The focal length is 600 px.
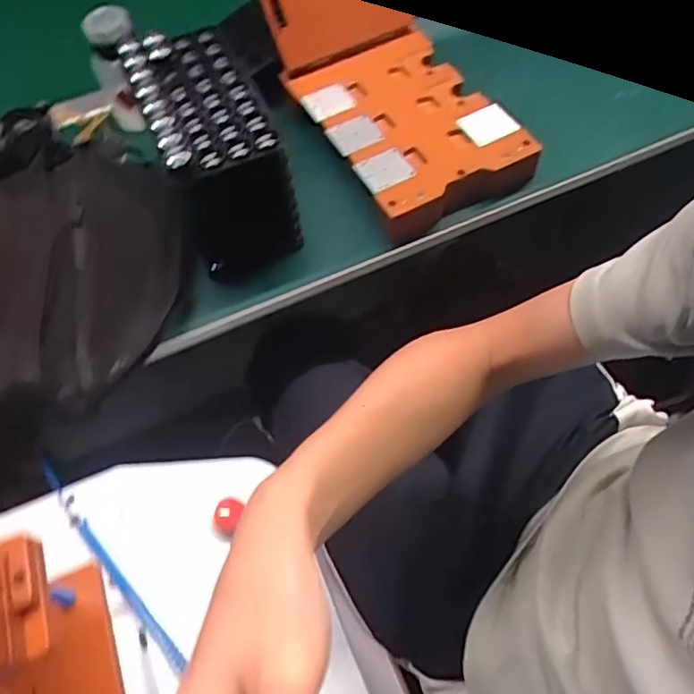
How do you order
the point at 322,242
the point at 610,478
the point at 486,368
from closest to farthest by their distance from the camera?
the point at 486,368, the point at 610,478, the point at 322,242

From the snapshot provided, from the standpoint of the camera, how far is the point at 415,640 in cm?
55.0

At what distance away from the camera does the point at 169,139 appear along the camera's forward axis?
470 millimetres

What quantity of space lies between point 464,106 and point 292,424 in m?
0.39

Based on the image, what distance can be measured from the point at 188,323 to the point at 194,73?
227 mm

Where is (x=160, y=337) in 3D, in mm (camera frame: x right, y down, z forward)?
(-164, -8, 525)

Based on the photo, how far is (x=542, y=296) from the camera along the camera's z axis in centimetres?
44.8

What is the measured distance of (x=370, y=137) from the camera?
61.2 cm

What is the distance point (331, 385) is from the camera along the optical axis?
0.64 m

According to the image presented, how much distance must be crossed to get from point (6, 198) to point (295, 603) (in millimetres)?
492

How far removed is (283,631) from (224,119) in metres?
0.42

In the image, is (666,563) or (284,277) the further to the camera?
(284,277)

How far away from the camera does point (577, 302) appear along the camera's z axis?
0.40m

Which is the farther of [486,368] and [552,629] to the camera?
[552,629]

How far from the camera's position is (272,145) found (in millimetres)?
492

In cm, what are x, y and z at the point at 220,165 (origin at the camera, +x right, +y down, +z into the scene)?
(-10.1, -14.4, 47.6)

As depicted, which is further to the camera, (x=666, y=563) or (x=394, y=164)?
(x=394, y=164)

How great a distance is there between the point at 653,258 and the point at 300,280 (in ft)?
0.99

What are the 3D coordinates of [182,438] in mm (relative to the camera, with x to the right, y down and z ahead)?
(-193, 108, 704)

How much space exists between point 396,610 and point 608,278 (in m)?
0.35

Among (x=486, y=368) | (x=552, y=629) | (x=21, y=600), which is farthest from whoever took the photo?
(x=552, y=629)

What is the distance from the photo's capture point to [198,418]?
702 millimetres

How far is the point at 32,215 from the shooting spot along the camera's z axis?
1.830 feet
